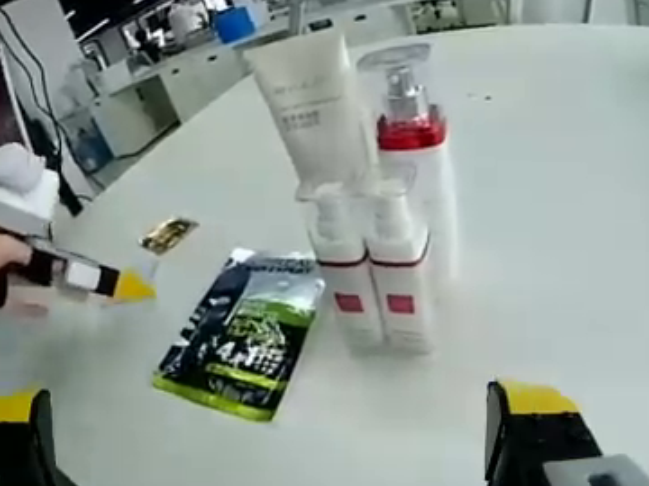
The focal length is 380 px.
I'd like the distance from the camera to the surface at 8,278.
25.3 centimeters

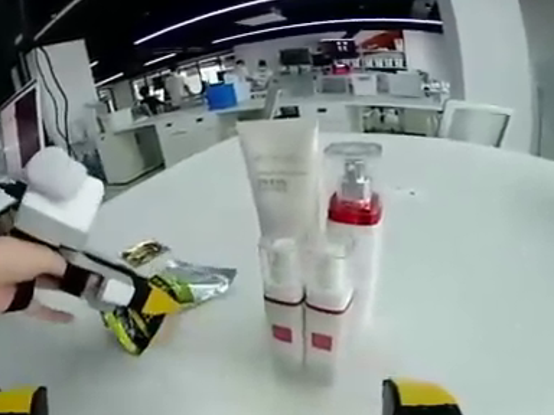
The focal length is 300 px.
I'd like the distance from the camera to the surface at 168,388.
21.4 centimeters

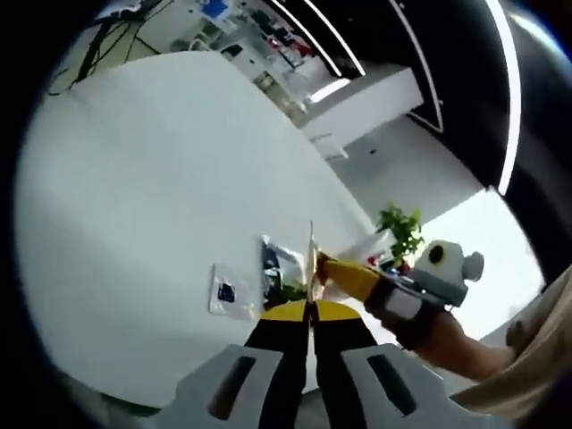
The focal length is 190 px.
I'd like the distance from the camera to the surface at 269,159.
50.6 centimeters

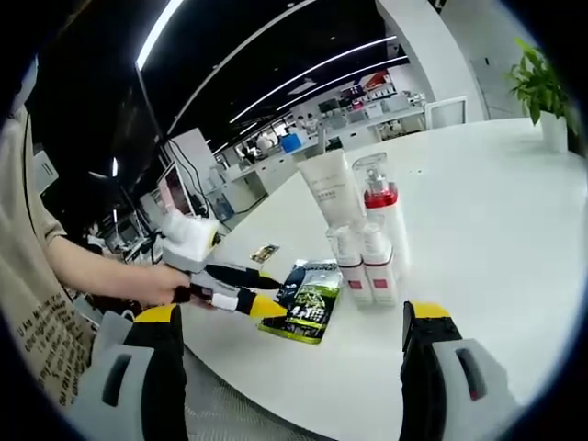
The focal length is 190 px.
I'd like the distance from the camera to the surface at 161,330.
6.7 centimeters

